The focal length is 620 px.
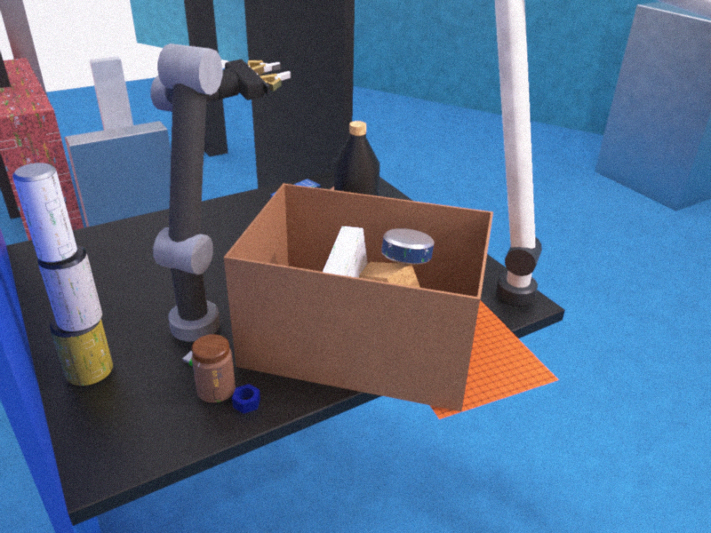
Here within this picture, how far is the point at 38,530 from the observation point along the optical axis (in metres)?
1.73

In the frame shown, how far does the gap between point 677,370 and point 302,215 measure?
180.9 centimetres

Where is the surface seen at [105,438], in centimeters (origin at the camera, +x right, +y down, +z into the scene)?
(-36.9, 25.4, 92.0)

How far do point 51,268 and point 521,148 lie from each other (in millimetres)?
764

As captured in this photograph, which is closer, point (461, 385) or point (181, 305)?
point (461, 385)

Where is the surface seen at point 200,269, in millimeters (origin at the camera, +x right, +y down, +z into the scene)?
(-259, 5, 1039)

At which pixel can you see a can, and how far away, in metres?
[407,246], 1.003 metres

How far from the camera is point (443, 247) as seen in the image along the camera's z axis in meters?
1.12

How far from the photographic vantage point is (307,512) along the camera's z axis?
179.4cm

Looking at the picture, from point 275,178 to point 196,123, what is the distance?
1.71 meters

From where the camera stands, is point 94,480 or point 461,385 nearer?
point 94,480

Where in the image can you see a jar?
[212, 368]

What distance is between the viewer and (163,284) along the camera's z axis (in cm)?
124.6

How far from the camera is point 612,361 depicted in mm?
2361

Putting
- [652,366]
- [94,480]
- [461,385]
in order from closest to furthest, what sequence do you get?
[94,480]
[461,385]
[652,366]

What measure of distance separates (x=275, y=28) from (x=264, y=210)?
142.8 centimetres

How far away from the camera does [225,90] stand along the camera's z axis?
1.18 metres

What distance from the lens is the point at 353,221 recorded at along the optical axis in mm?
1143

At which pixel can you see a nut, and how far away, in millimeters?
[246, 393], 990 millimeters

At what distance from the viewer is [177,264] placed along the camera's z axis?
3.349 ft
